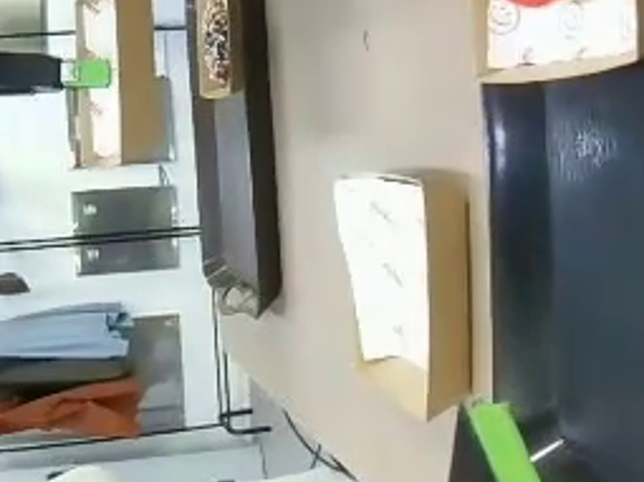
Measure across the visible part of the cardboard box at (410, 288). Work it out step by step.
Real size: about 15.4 cm
Endpoints: (398, 174), (425, 419)
Size in pixels = sqrt((425 - 398)^2 + (419 - 174)^2) = 246 px
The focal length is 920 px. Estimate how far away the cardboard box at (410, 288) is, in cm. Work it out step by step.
Distance = focal length * real size / size in pixels = 920 * 15.4 / 246 = 57.6 cm
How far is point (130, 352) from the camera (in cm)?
432.9
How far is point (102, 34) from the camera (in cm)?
68.3
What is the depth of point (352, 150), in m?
0.691
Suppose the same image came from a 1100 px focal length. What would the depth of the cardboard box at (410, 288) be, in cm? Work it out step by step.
Distance = focal length * real size / size in pixels = 1100 * 15.4 / 246 = 68.9 cm
